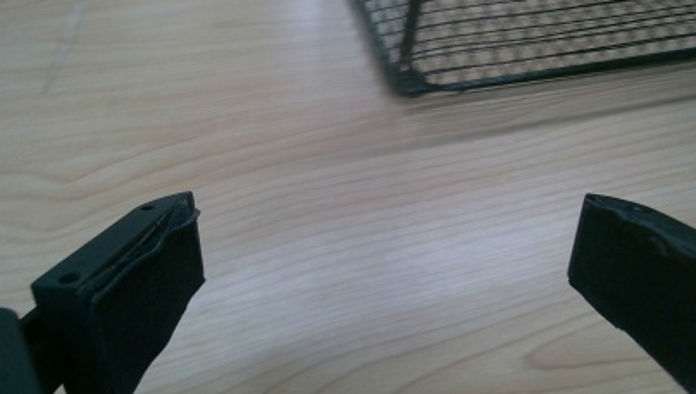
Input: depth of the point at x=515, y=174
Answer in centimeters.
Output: 18.0 cm from the camera.
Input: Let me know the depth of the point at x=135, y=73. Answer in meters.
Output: It's about 0.209 m away.
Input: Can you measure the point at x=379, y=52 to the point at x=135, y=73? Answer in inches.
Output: It comes to 5.5 in.
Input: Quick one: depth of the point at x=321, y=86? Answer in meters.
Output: The depth is 0.207 m.
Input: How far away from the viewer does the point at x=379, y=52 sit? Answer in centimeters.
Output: 22.0 cm or so.
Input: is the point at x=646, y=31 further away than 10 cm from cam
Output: yes
